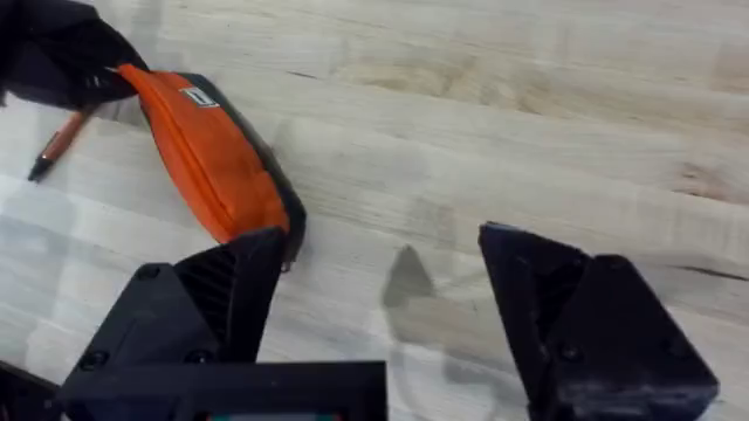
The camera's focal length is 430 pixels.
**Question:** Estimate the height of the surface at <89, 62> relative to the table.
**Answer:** It's 9.9 cm up.

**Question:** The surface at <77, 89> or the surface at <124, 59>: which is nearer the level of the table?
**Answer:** It's the surface at <124, 59>.

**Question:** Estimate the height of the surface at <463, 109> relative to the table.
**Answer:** Its height is 0.0 cm.

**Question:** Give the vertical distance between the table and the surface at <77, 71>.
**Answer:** It's 10.5 cm up.

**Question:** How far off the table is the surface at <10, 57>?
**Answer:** Its height is 13.5 cm.

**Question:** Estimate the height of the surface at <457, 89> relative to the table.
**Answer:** Its height is 0.0 cm.

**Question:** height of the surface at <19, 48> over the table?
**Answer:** Its height is 13.3 cm.

